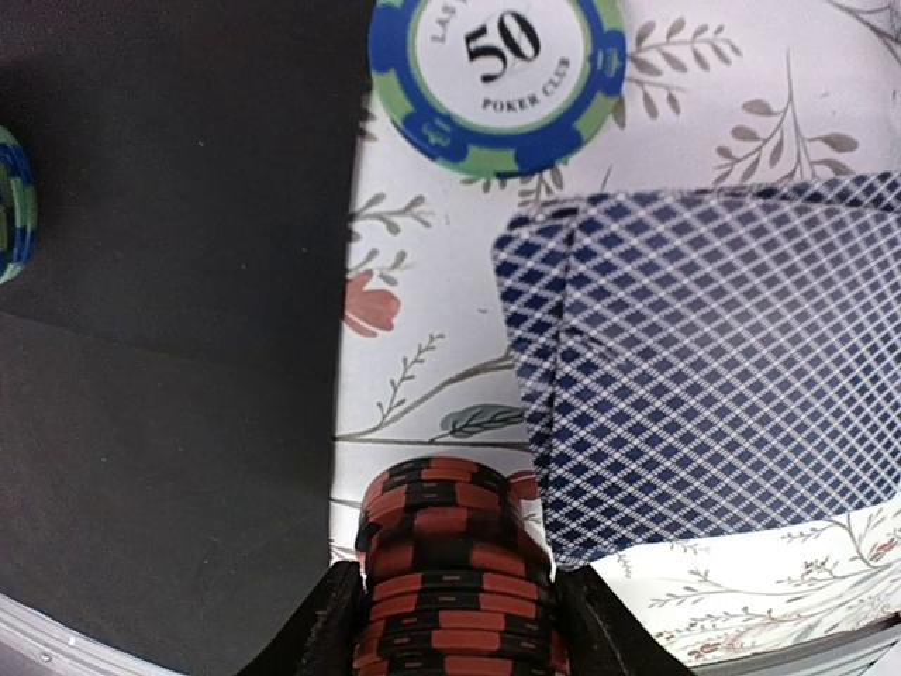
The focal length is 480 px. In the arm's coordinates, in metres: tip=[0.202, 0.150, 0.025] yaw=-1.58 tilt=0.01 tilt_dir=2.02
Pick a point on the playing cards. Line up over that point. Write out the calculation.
Playing cards: at (718, 380)
Spot straight below the gripper: (459, 516)
Offset right in the image ≈ 0.041 m
Offset up in the image ≈ 0.052 m
Image right, in the arm's axes = (cos(yaw), sin(yaw)) = (cos(-1.58), sin(-1.58)) = (-0.009, -1.000)
Image up, in the arm's axes = (-sin(yaw), cos(yaw)) = (1.000, -0.009)
Move = offset right × image right + offset up × image up = 0.041 × (-0.009, -1.000) + 0.052 × (1.000, -0.009) = (0.052, -0.041) m
Goal = tip + move = (0.202, 0.150) + (0.052, -0.041) = (0.254, 0.109) m
Length of the move = √(0.052² + (-0.041)²) = 0.066 m
Lined up to begin with (within 0.02 m)? 0.066 ≥ 0.02, so no
